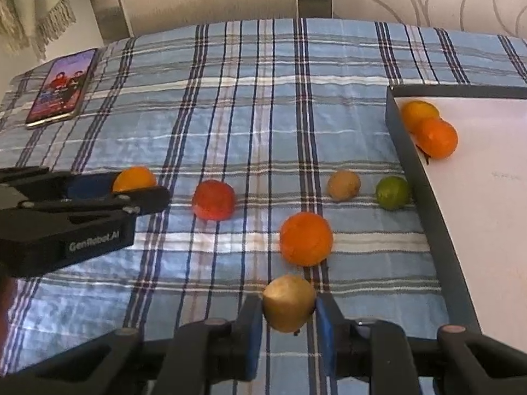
Toward the brownish-yellow round fruit @ (290,297): does the green fruit @ (393,191) go closer to the camera or farther from the camera?

closer

For the brownish-yellow round fruit @ (290,297) to end up at the green fruit @ (393,191), does it shift right or left?

right

Is the green fruit @ (393,191) more than 0.5 in in width?

yes

To head to the green fruit @ (393,191), should the brownish-yellow round fruit @ (290,297) move down or up in the image?

up

